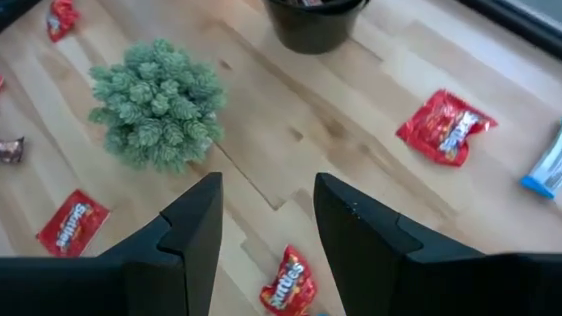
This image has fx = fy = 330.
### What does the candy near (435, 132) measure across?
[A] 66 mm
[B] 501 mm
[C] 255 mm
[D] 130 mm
[A] 66 mm

